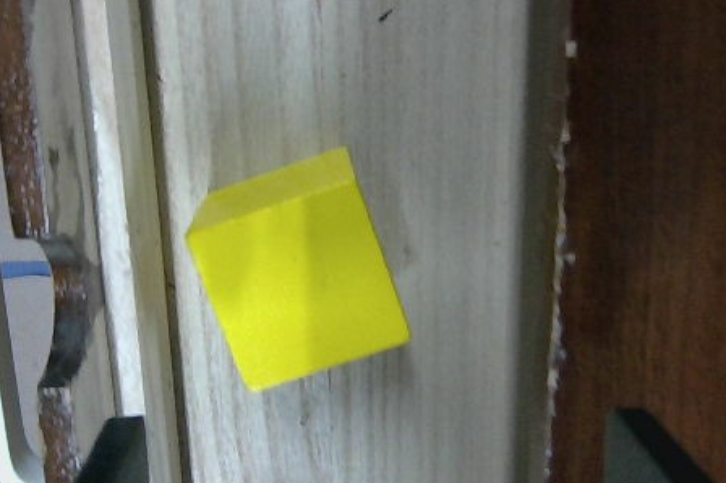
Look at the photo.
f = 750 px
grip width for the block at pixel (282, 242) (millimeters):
48
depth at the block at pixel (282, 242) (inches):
7.9
